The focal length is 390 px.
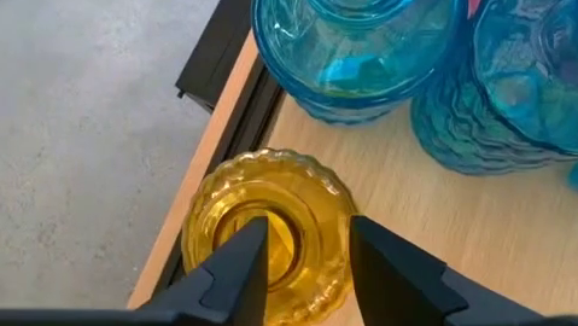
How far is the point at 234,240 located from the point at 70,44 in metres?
1.32

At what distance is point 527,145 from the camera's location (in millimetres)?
119

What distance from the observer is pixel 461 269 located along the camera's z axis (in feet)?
0.62

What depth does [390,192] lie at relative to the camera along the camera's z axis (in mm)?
194

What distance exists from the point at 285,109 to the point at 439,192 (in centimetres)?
8.7

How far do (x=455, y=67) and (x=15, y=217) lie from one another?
134.4 centimetres

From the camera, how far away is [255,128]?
219 millimetres

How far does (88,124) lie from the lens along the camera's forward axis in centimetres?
113.5

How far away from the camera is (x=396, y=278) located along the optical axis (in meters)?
0.07

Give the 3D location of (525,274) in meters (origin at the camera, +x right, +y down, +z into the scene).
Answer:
(0.109, 0.052, 0.185)

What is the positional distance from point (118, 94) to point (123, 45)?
15.2 centimetres

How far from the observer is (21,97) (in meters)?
1.16

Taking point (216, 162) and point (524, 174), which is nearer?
point (524, 174)

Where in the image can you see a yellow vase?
(274, 238)

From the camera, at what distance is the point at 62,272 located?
1.10m

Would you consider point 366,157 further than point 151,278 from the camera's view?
No

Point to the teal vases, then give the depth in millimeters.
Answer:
(357, 25), 113 millimeters

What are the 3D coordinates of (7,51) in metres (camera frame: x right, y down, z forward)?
(-0.886, -0.351, 1.179)

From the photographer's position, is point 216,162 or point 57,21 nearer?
point 216,162
